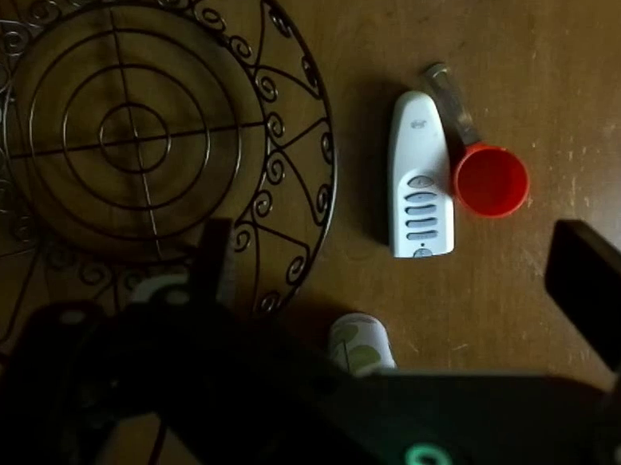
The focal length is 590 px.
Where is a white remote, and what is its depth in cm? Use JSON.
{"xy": [420, 210], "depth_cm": 45.2}
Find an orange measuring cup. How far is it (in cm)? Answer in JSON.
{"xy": [491, 175], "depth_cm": 43.2}
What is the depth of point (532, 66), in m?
0.445
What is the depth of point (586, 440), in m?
0.073
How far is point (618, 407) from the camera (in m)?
0.078
